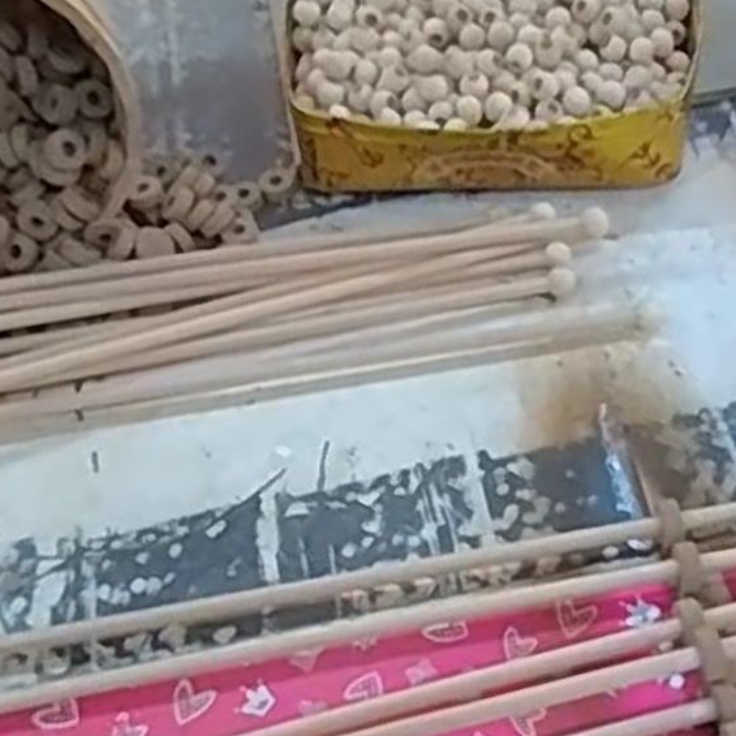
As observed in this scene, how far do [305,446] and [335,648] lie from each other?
0.13m

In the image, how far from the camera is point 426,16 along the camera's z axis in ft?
2.42

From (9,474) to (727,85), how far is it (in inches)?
22.40

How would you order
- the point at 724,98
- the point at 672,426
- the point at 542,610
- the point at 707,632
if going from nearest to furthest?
the point at 707,632, the point at 542,610, the point at 672,426, the point at 724,98

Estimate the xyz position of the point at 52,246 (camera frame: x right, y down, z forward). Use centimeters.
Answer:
(-20.5, -7.9, 69.3)

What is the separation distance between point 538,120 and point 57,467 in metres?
0.37

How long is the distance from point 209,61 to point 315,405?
1.208 ft

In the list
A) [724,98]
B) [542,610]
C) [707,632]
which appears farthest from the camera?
[724,98]

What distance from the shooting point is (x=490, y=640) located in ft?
1.70

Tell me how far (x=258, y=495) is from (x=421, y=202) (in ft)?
0.82

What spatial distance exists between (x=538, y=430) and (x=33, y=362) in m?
0.32

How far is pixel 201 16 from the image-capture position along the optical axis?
0.89 meters

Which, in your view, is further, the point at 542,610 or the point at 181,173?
the point at 181,173

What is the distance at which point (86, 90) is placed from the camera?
688 mm

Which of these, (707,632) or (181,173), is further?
(181,173)

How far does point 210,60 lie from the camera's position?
85.4 cm

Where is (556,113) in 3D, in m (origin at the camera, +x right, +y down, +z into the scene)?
(0.126, -0.167, 0.670)

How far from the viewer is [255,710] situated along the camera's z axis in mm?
512

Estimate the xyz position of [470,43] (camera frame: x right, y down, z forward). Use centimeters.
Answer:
(7.3, -22.5, 71.3)

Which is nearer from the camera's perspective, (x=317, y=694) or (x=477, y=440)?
(x=317, y=694)

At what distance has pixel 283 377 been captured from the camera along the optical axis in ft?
2.10

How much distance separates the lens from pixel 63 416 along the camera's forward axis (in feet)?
2.10

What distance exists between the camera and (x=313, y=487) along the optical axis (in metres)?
0.59
